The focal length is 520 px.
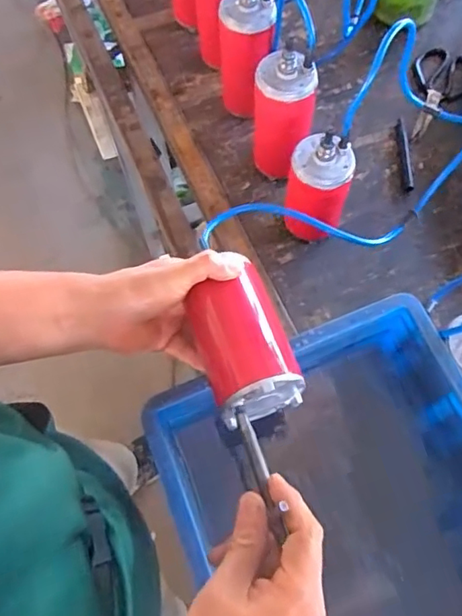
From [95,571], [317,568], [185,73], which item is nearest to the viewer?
[317,568]

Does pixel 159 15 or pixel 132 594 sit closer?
pixel 132 594

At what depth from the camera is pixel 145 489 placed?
4.342ft

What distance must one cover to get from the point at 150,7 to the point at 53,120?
978 millimetres

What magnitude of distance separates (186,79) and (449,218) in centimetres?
46.2

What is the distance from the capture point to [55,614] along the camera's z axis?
1.126 ft

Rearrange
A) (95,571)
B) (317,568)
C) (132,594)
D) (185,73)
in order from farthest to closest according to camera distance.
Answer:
(185,73) → (132,594) → (95,571) → (317,568)

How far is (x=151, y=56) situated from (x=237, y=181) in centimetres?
27.1

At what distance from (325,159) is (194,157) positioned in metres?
0.251

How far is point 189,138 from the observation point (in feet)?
2.562

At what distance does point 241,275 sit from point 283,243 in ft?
0.886

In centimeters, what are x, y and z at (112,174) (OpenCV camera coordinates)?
(-36.0, -43.5, 166.4)

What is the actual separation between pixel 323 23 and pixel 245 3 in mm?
271

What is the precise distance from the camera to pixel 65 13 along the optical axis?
2.960 ft

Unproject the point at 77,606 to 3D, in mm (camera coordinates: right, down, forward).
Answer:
(-98, 194, 368)

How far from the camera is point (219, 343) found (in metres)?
0.482

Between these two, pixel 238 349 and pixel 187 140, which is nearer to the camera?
pixel 238 349

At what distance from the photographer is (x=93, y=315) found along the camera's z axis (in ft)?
1.463

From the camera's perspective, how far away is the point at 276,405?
0.456 m

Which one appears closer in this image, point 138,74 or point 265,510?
point 265,510

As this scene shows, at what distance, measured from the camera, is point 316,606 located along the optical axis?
329mm

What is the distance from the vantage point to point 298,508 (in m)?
0.356

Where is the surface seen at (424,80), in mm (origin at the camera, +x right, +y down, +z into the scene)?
(319, -375, 799)
